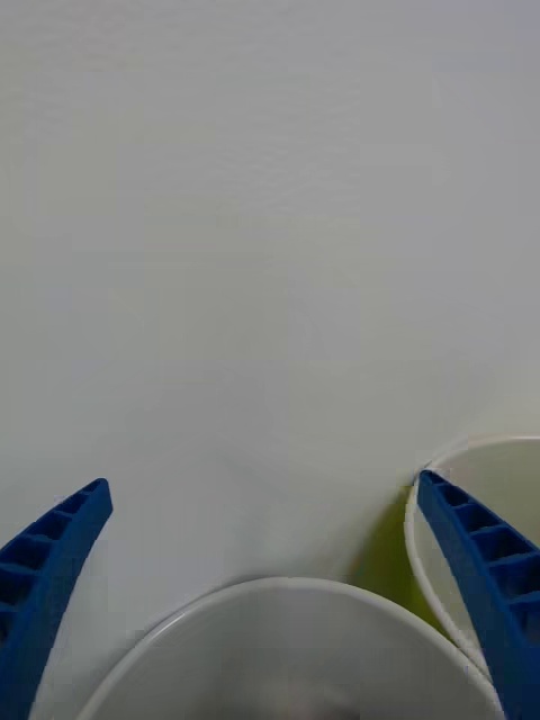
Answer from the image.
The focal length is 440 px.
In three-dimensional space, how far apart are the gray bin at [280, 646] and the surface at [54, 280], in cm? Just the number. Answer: 24.6
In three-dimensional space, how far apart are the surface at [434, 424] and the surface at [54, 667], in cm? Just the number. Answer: 26.3
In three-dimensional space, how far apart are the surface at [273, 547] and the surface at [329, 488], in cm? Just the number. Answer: 4.9
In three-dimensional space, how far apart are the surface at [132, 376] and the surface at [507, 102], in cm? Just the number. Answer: 26.0
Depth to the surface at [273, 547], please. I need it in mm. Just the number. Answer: 268
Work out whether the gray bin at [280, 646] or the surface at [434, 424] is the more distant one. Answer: surface at [434, 424]
